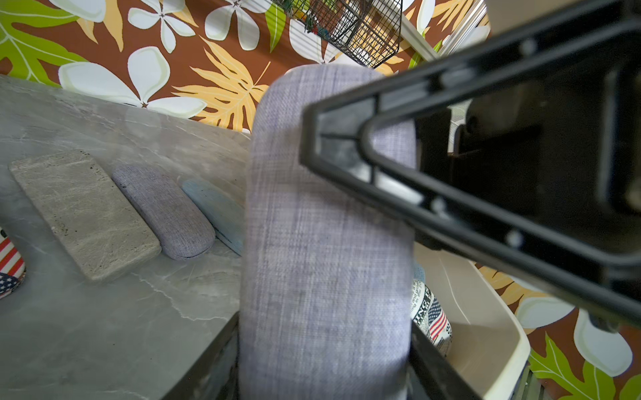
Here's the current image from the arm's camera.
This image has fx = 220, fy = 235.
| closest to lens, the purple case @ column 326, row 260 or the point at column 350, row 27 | The purple case @ column 326, row 260 |
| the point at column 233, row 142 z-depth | 52.6cm |
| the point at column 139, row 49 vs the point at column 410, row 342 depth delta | 33.0cm |
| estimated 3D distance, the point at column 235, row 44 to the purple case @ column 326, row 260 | 53.5cm |
